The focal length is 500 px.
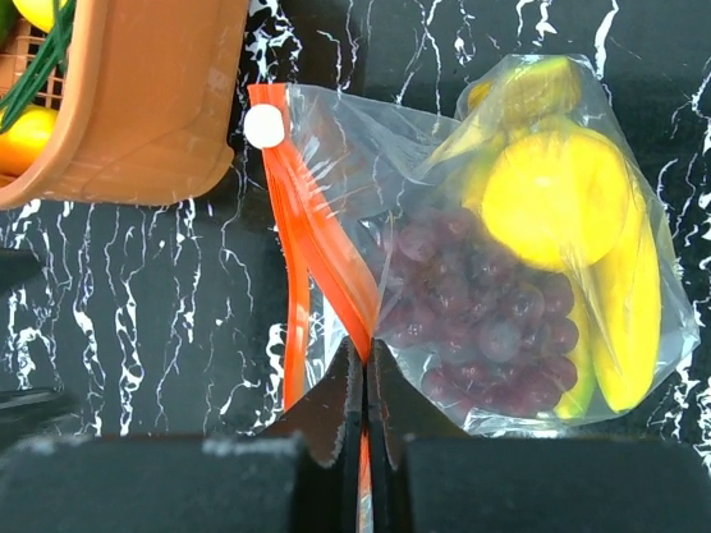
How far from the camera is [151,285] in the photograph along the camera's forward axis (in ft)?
1.499

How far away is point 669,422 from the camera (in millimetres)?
304

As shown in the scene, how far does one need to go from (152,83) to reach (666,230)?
328 mm

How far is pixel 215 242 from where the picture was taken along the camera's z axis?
430 millimetres

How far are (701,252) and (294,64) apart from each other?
31.8cm

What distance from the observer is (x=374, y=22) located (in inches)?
14.87

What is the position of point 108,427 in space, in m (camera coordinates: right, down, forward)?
(-0.237, 0.154, 0.478)

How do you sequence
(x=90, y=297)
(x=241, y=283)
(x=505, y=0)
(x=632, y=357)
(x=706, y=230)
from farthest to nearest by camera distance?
(x=90, y=297)
(x=241, y=283)
(x=505, y=0)
(x=706, y=230)
(x=632, y=357)

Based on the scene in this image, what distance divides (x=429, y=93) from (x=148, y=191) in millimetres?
213

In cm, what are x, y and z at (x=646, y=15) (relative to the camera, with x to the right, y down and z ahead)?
(18.2, -15.7, 31.1)

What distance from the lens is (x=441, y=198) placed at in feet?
0.849

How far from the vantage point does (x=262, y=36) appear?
41.3 centimetres

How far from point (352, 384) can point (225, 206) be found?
13.47 inches

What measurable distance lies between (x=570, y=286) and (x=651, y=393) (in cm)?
12.2

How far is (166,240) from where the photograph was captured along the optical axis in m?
0.450

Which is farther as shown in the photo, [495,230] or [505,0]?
[505,0]

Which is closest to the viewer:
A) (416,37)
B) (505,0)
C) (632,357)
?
(632,357)

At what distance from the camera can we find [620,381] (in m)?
0.243

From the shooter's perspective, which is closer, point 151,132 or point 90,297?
point 151,132

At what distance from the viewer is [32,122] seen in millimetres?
405

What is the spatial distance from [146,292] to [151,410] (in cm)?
10.9

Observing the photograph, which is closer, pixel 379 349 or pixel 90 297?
pixel 379 349

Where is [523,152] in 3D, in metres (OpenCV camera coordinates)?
(0.083, -0.056, 0.247)
